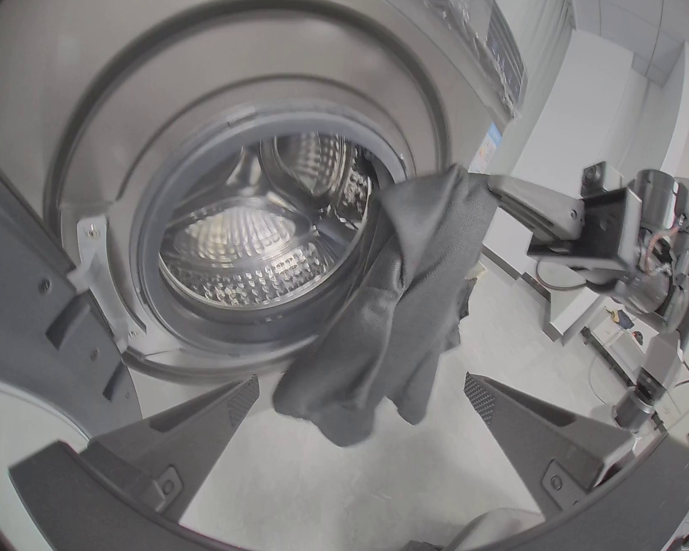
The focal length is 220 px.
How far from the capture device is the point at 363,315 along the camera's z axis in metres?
0.16

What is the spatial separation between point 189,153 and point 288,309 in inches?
12.09

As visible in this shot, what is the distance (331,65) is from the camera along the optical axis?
0.398 feet

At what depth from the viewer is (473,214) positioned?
135 millimetres

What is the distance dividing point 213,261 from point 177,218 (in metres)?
0.13

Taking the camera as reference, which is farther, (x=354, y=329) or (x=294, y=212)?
(x=294, y=212)

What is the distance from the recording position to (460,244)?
140mm

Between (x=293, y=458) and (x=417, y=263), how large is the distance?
566 mm

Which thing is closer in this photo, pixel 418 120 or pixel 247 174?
pixel 418 120

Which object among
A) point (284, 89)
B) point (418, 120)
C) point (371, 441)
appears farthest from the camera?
point (371, 441)

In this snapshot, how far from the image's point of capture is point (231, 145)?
4.91 inches

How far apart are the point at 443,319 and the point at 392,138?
179 mm

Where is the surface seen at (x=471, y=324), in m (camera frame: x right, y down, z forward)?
(0.712, 0.282, 1.112)

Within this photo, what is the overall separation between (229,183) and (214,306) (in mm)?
254

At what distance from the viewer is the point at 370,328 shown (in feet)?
0.51

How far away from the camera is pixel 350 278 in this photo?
39.8cm

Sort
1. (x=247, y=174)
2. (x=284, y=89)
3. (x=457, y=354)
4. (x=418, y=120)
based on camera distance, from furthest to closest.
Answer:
1. (x=457, y=354)
2. (x=247, y=174)
3. (x=418, y=120)
4. (x=284, y=89)

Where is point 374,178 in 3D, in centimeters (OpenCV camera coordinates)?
(4.0, -13.3, 28.3)

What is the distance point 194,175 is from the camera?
0.12 metres

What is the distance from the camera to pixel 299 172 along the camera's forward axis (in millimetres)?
476

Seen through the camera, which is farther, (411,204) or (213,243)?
(213,243)

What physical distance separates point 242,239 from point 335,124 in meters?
0.43

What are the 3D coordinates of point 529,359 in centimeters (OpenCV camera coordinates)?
(111.8, 52.7, 103.7)
